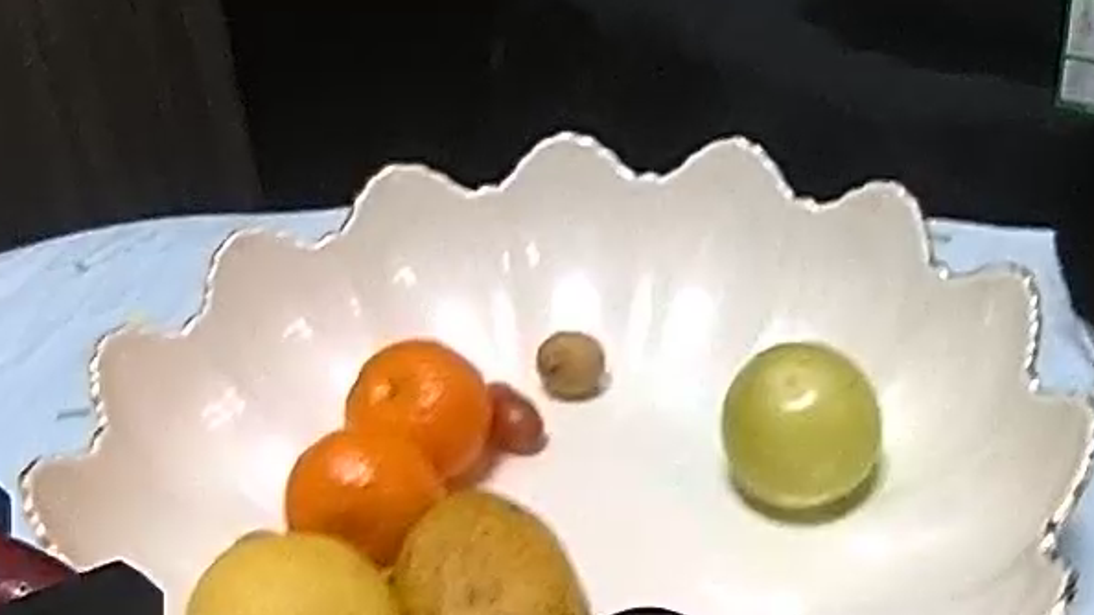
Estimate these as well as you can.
Taking min over x of the image's centre point and the green plum, which would be picked, the object or the centre?

The centre.

If you ran np.fliplr on the photo, which side would the green plum appear on, left or right?

Left.

